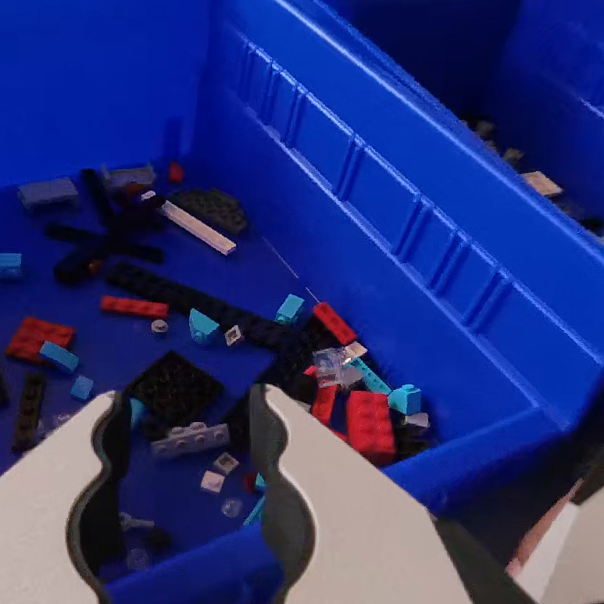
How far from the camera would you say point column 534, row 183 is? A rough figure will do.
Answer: 482 mm
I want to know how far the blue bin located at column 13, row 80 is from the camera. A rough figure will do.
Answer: 334 mm
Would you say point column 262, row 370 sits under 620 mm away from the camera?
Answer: yes
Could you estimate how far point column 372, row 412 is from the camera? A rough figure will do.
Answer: 278 mm
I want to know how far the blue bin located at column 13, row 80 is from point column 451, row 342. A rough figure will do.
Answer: 249 mm
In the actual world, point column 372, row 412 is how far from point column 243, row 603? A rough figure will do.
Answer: 123 mm
